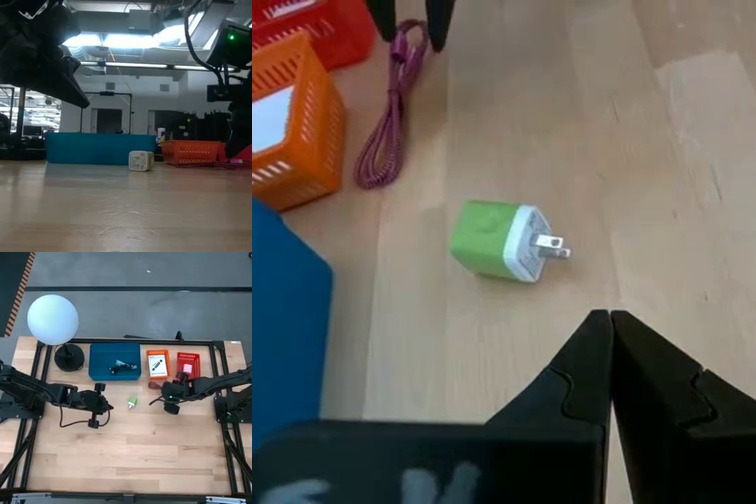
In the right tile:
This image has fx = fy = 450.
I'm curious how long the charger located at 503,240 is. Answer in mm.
About 60 mm.
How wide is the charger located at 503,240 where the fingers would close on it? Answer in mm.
About 37 mm across.
